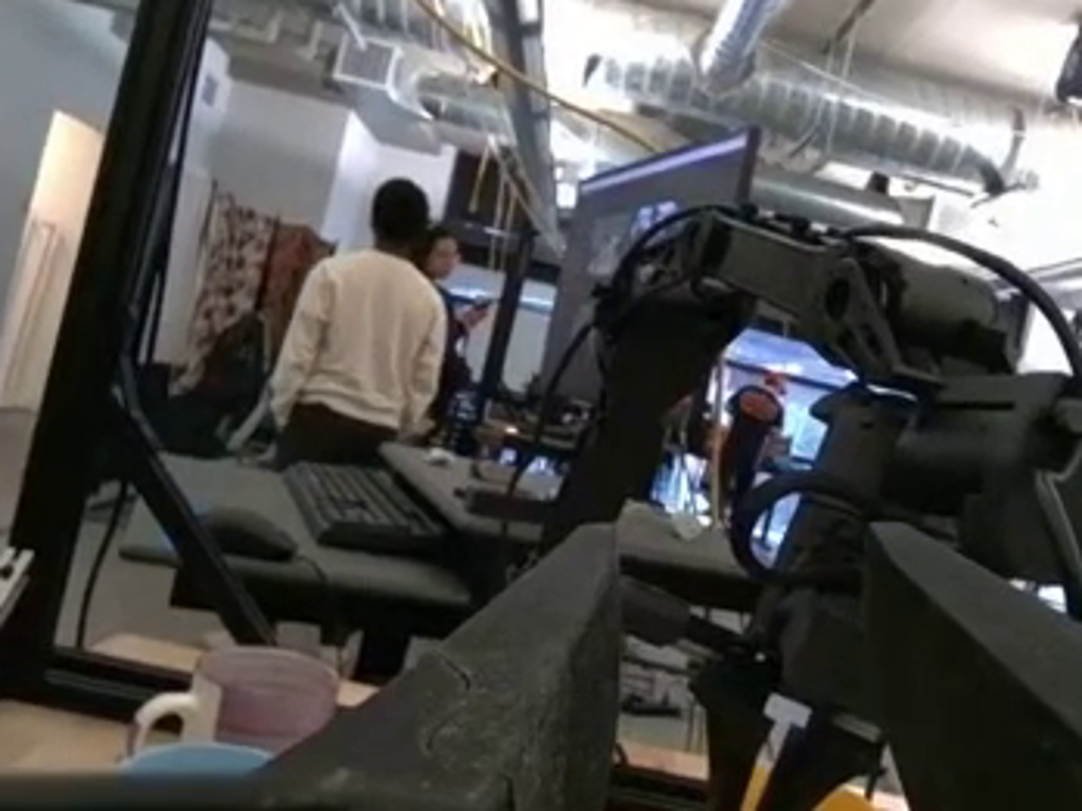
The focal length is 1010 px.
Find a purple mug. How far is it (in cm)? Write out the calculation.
Location: (262, 697)
Opposite edges: (149, 701), (336, 697)
Span in pixels = √((336 − 149)² + (701 − 697)²) = 187 px
Real span ≈ 10.5 cm
Distance from the camera = focal length × real span / span in pixels = 1010 × 10.5 / 187 = 56.7 cm
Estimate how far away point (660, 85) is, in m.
4.524
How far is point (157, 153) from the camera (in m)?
0.734
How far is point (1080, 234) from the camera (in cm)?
483.6
